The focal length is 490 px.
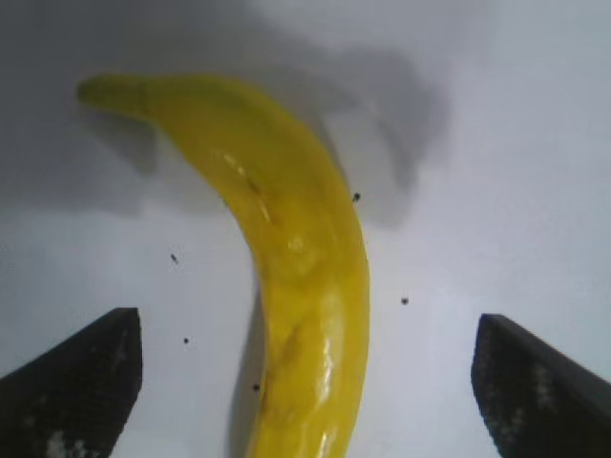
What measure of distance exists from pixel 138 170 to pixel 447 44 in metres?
0.12

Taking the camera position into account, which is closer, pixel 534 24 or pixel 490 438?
pixel 490 438

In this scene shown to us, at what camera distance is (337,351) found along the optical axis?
0.15 meters

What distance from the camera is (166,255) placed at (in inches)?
7.16

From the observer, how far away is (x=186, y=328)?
0.19 metres

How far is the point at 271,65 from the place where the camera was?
0.17 m

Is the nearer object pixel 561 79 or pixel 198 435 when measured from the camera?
pixel 561 79

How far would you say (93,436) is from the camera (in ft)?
0.30

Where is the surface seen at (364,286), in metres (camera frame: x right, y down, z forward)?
(0.018, 0.022, 0.155)

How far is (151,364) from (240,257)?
56 mm

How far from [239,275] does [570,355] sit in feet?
0.42

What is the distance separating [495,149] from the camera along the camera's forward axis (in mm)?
171

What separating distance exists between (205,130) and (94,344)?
0.07m

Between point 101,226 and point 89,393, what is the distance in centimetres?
10.2

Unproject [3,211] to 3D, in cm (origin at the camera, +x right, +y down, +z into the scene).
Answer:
(-11.1, -0.3, 18.0)

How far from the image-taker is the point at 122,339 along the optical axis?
0.337 feet

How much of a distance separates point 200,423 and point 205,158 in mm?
111

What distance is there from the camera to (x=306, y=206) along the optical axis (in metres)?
0.14

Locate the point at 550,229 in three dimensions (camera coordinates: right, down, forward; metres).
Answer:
(0.086, 0.004, 0.176)

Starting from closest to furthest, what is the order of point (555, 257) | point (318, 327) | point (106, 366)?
1. point (106, 366)
2. point (318, 327)
3. point (555, 257)

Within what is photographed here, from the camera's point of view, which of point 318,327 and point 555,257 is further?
point 555,257

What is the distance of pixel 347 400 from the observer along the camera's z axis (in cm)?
15.8

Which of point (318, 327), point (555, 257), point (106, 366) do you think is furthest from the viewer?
point (555, 257)
